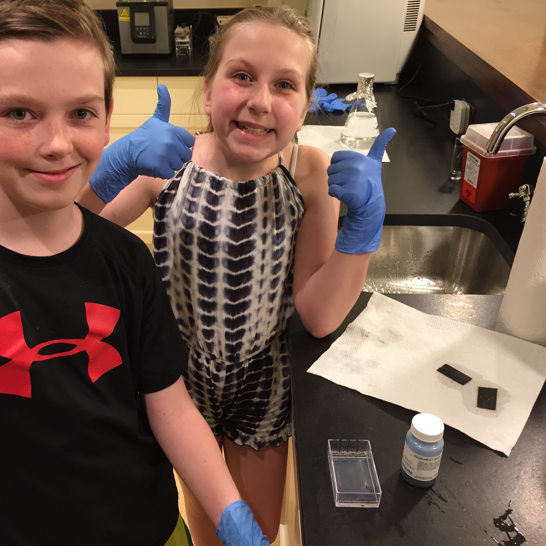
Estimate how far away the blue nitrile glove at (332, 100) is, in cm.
227.0
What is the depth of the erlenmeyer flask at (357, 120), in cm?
195.8
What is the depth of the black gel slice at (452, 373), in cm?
93.6
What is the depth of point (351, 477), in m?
0.773
